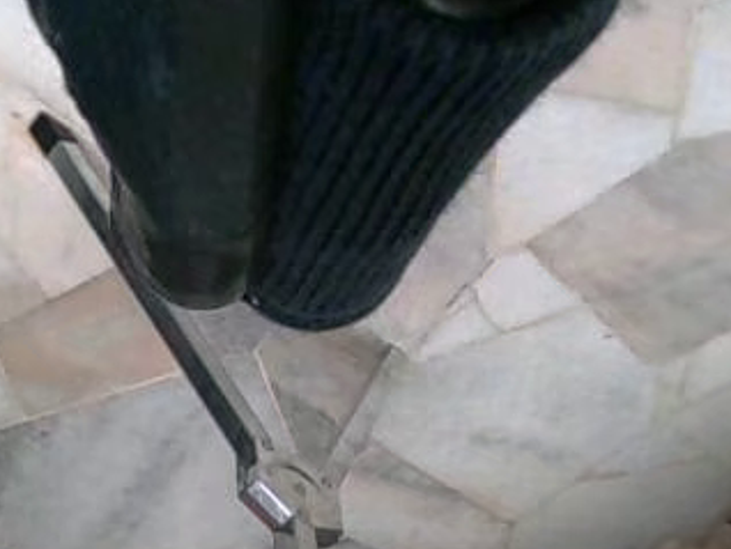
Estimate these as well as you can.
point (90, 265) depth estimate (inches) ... 32.1
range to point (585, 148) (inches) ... 33.8
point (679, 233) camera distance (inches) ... 36.8
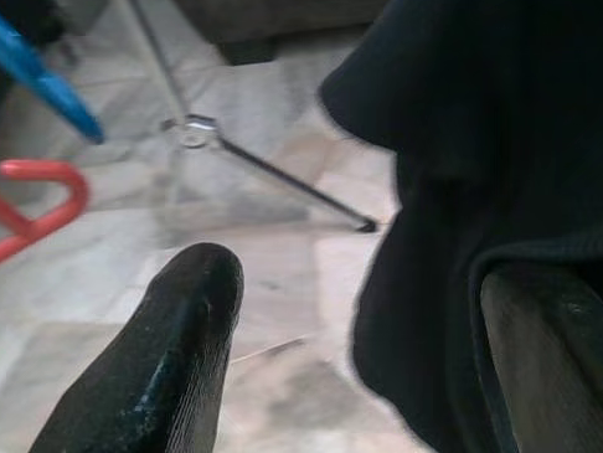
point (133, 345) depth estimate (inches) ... 2.6
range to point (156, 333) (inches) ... 2.6
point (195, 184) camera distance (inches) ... 41.4
